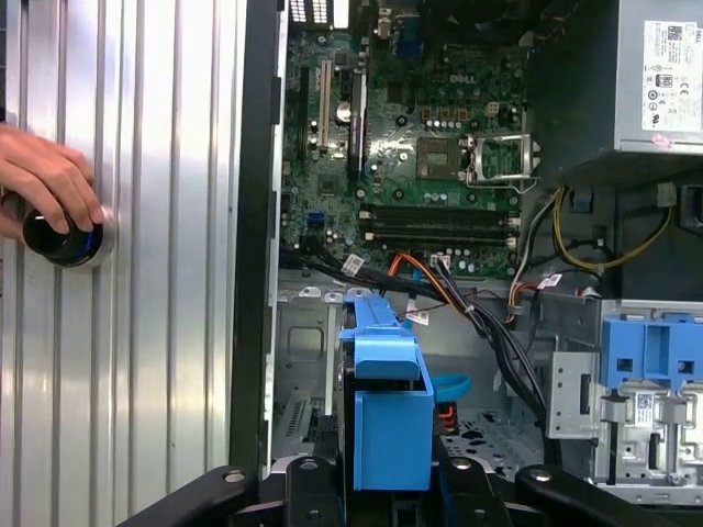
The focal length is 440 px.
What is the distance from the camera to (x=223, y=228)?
0.46 meters

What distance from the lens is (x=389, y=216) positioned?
43.4 centimetres

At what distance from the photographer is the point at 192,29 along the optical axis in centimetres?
45.7

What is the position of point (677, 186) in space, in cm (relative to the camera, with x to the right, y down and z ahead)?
(27.5, -6.9, 36.2)

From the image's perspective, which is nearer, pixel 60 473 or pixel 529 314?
pixel 529 314

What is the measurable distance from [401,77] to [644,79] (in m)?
0.22

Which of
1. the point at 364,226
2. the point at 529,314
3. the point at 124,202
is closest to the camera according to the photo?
the point at 529,314

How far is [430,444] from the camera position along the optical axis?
11.2cm

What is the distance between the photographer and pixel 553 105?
396mm

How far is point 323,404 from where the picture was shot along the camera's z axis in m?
0.44

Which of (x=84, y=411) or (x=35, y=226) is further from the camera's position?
(x=84, y=411)

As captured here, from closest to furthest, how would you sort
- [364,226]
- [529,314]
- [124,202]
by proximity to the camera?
[529,314] → [364,226] → [124,202]

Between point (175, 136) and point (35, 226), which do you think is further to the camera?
point (175, 136)

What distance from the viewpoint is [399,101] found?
0.44 meters

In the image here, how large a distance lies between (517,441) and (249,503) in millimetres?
356

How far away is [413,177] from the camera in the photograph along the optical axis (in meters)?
0.44

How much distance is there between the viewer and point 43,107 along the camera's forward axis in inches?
17.81

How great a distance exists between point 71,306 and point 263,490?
1.427 ft

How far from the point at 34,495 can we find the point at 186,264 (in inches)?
11.35

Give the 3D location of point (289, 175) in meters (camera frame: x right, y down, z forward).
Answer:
(-0.060, -0.093, 0.436)

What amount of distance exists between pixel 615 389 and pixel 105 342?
467 millimetres

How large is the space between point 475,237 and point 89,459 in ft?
1.51

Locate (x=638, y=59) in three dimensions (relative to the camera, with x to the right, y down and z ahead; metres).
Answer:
(0.205, -0.148, 0.305)
